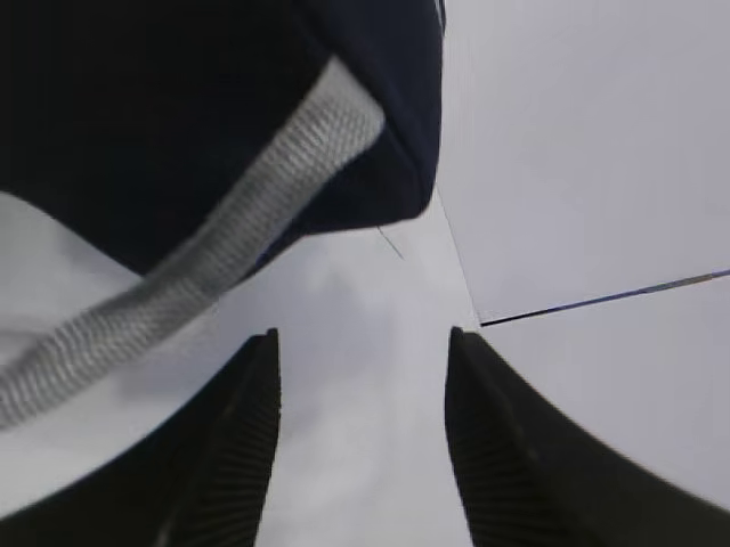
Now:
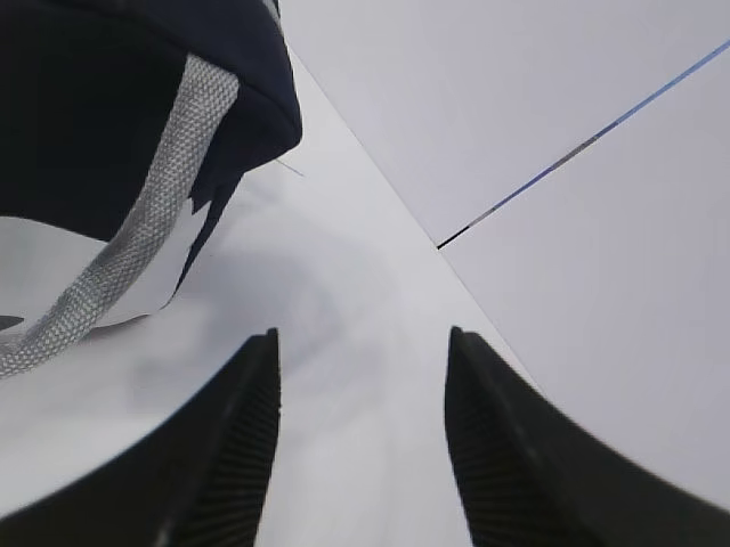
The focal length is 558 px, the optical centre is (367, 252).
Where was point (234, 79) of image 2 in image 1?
[380, 116]
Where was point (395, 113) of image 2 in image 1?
[484, 171]
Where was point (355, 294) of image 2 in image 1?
[380, 359]
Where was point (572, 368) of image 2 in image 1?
hidden
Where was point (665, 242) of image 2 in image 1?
out of view
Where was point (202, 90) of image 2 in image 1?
[334, 115]
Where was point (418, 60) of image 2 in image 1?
[531, 125]
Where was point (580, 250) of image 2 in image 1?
[645, 394]
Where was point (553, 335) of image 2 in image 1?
hidden
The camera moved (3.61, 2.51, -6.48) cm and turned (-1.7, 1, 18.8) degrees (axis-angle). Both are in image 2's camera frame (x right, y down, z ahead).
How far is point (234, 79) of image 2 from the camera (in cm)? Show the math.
In image 1: (380, 116)
Lens distortion: small
Corrected for the turn = (380, 116) rotated by (1.7, -1, -18.8) degrees = (323, 103)
Disparity in x = 323 - 234 = 89 px
Pixels from centre = 323 - 367 = -44 px
Depth = (focal length * move right - pixels from centre * move ahead) / disparity = (558 * 3.61 - (-44) * (-6.48)) / 89 = (2014.38 - 285.12) / 89 = 1729.26 / 89 = 19.4 cm
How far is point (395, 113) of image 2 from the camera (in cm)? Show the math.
In image 1: (484, 171)
Lens distortion: small
Corrected for the turn = (484, 171) rotated by (1.7, -1, -18.8) degrees = (440, 123)
Disparity in x = 440 - 395 = 45 px
Pixels from centre = 440 - 367 = 73 px
Depth = (focal length * move right - pixels from centre * move ahead) / disparity = (558 * 3.61 - 73 * (-6.48)) / 45 = (2014.38 - (-473.04)) / 45 = 2487.42 / 45 = 55.3 cm
